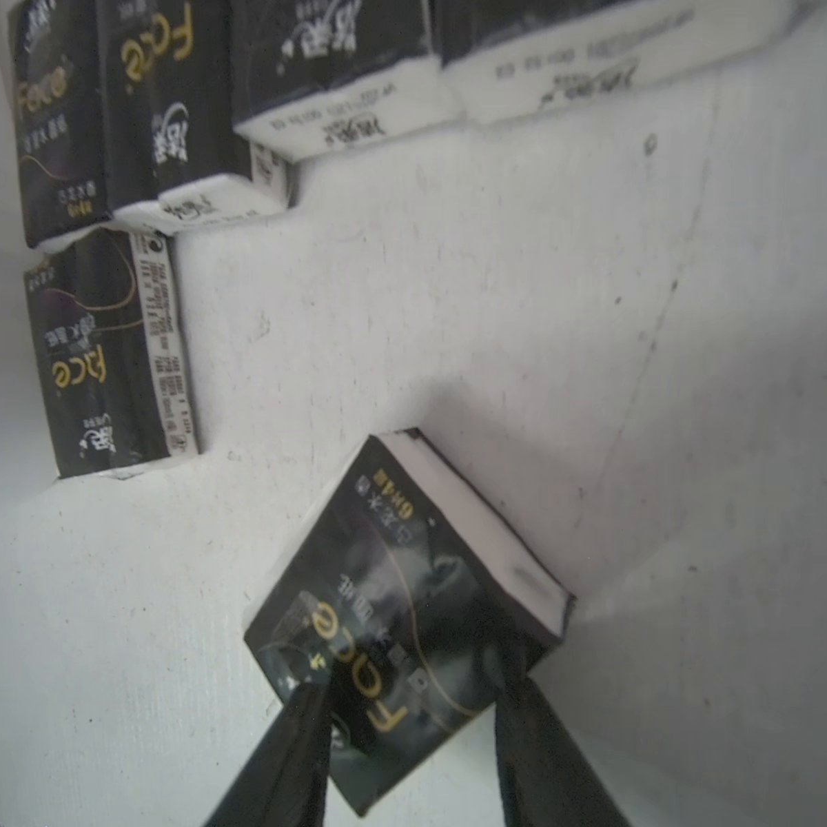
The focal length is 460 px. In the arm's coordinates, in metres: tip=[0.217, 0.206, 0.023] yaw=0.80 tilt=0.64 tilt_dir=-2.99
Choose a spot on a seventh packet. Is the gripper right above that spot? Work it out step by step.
Seventh packet: at (403, 573)
Where the gripper would land: (395, 694)
Gap right in the image ≈ 0.006 m
Gap up in the image ≈ 0.028 m
Image right, in the arm's axes = (cos(yaw), sin(yaw)) = (cos(0.80), sin(0.80)) = (0.697, 0.717)
Image up, in the arm's axes = (-sin(yaw), cos(yaw)) = (-0.717, 0.697)
Move = gap right × image right + gap up × image up = 0.006 × (0.697, 0.717) + 0.028 × (-0.717, 0.697) = (-0.016, 0.024) m
Target = tip + move = (0.217, 0.206) + (-0.016, 0.024) = (0.201, 0.230) m
Distance to move = √((-0.016)² + 0.024²) = 0.029 m
Lined up (within 0.02 m)? 0.029 ≥ 0.02, so no
